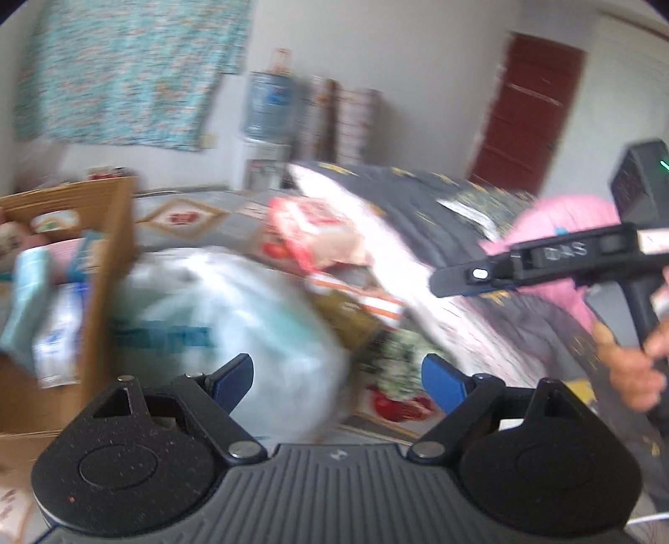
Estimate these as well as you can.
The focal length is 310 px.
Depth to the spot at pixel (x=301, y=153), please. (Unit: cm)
Roughly 176.5 centimeters from the viewpoint.

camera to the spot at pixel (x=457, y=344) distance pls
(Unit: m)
Approximately 0.360 meters.

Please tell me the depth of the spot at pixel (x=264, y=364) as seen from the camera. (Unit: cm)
The depth is 21.6 centimeters.

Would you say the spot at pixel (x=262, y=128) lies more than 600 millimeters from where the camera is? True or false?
true

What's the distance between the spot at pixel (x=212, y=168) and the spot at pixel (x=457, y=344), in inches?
It comes to 70.1 inches.

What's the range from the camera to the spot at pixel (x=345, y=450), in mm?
About 61 millimeters.

